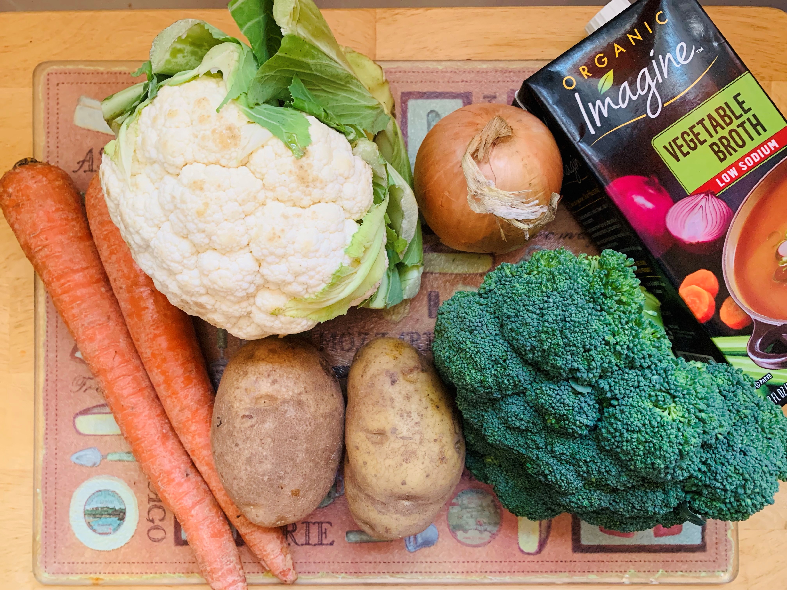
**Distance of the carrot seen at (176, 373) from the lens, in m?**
Roughly 0.424 metres.

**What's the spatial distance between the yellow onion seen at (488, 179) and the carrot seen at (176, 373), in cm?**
Straight line: 21.1 centimetres.

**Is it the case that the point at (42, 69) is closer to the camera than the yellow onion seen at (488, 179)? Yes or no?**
No.

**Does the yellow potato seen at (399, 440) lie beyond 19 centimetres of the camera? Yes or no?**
Yes.

